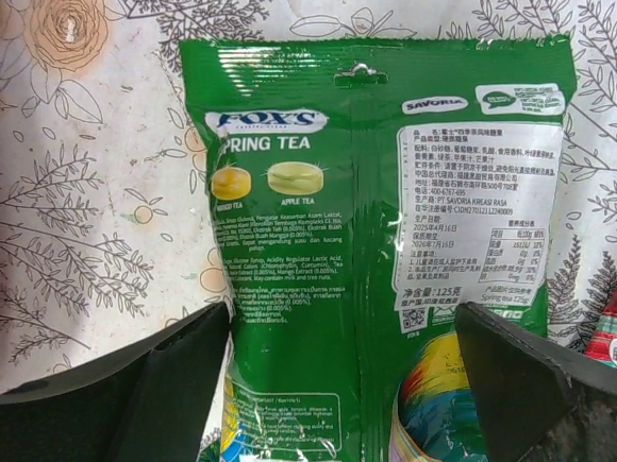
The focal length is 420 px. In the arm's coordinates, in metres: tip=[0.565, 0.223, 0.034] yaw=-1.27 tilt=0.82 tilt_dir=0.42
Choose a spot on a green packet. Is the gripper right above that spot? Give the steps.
Green packet: at (381, 180)
Going straight down, the gripper lands at: (342, 311)
Error right in the image ≈ 0.014 m
Error up in the image ≈ 0.045 m
Image right, in the arm's axes = (cos(yaw), sin(yaw)) = (cos(-1.27), sin(-1.27)) = (0.296, -0.955)
Image up, in the arm's axes = (-sin(yaw), cos(yaw)) = (0.955, 0.296)
Move = error right * image right + error up * image up = 0.014 * (0.296, -0.955) + 0.045 * (0.955, 0.296) = (0.047, 0.000) m
Target = tip + move = (0.565, 0.223) + (0.047, 0.000) = (0.612, 0.223) m
Distance to move = sqrt(0.047^2 + 0.000^2) = 0.047 m
Lined up (within 0.02 m)? 0.047 >= 0.02, so no
